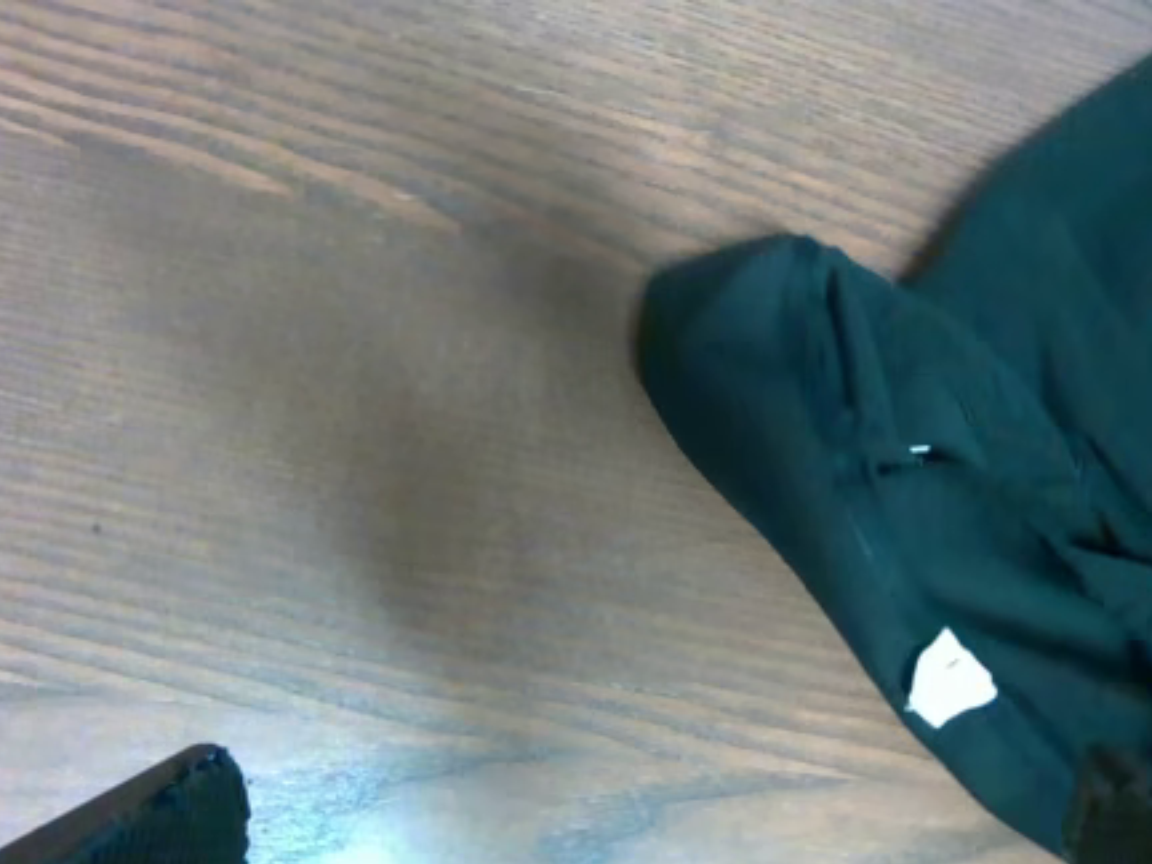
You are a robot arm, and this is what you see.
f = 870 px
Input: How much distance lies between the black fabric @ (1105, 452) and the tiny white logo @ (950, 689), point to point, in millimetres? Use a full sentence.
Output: The segment joining the black fabric @ (1105, 452) and the tiny white logo @ (950, 689) has a length of 132 millimetres.
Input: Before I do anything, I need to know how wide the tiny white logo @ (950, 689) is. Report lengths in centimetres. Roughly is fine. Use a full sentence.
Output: A grasp on the tiny white logo @ (950, 689) requires a jaw opening of about 3 centimetres.
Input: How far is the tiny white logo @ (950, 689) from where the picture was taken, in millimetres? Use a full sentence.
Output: Measured from the camera, the tiny white logo @ (950, 689) is 301 millimetres away.
